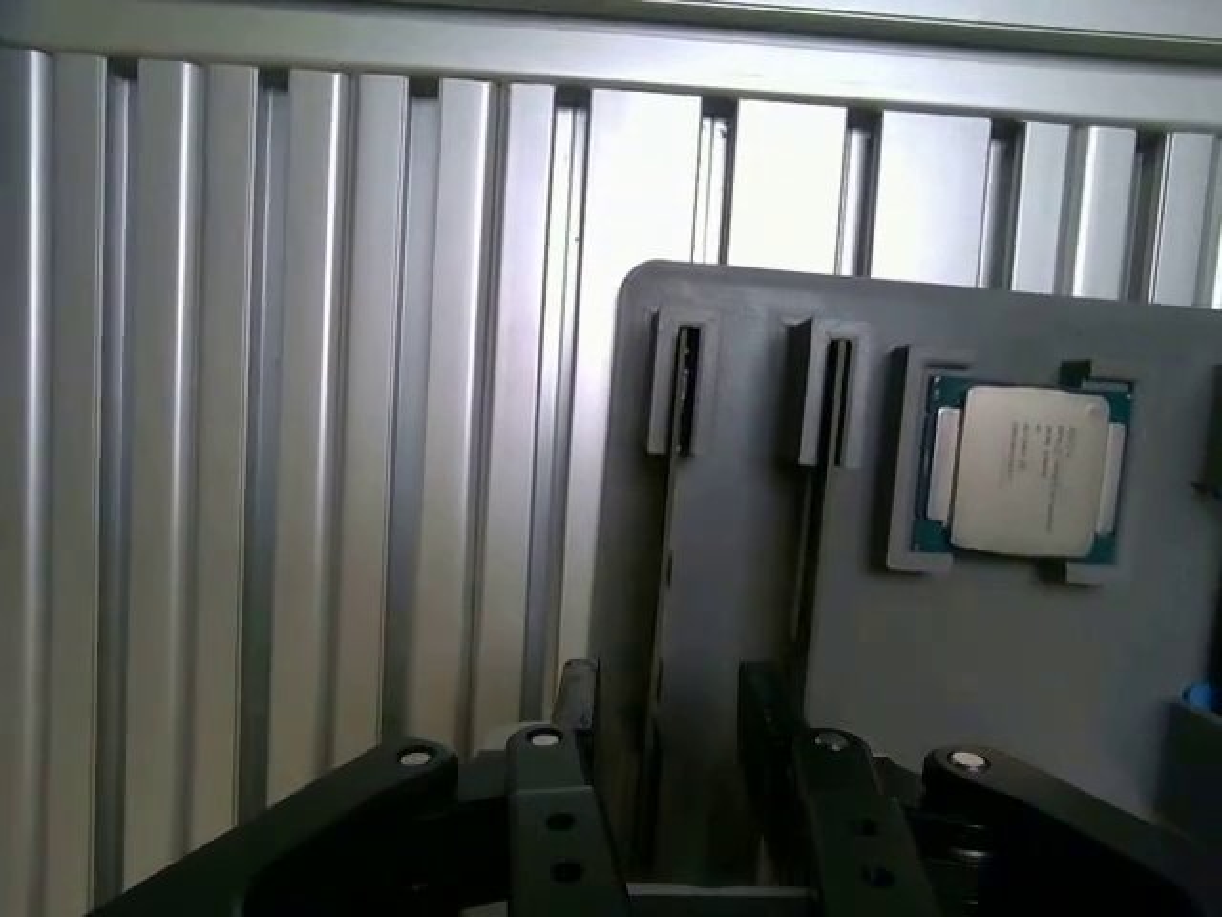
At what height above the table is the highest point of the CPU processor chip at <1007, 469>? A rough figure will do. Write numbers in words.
twenty-three millimetres
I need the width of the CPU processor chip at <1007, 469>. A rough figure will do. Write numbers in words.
fifty-two millimetres
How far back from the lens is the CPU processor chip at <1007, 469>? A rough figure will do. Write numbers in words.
one hundred eighty-seven millimetres
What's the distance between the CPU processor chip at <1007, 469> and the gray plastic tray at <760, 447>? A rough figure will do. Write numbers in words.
sixty-one millimetres
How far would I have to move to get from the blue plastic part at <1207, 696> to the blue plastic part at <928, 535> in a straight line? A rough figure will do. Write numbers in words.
ninety-five millimetres
